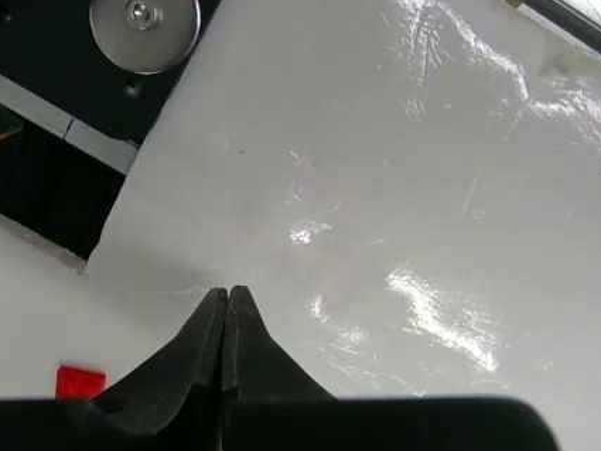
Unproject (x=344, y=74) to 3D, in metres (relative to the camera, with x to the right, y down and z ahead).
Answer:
(0.012, -0.043, 0.159)

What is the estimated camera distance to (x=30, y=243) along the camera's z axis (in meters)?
0.17

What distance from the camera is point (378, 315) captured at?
17.9 centimetres

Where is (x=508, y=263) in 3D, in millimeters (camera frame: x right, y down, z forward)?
(63, 12, 175)

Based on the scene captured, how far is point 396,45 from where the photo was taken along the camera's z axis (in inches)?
6.21

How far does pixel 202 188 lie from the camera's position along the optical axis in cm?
16.7

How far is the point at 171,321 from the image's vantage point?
7.09 inches

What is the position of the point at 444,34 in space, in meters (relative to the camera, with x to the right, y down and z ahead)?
(0.039, -0.053, 0.158)

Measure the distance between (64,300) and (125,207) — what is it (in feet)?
0.13

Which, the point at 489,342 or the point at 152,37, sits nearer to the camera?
the point at 152,37

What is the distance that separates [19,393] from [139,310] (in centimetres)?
5.7

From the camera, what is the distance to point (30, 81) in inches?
6.00

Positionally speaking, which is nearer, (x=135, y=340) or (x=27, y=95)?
(x=27, y=95)

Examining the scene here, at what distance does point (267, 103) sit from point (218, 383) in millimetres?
96

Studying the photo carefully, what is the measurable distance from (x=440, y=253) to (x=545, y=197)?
0.112 ft

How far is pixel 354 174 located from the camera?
0.547 feet

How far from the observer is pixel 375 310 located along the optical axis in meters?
0.18

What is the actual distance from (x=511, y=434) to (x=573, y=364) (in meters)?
0.17

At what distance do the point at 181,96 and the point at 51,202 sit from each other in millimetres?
56

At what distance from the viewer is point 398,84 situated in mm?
160

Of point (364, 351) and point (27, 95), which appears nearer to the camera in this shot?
point (27, 95)
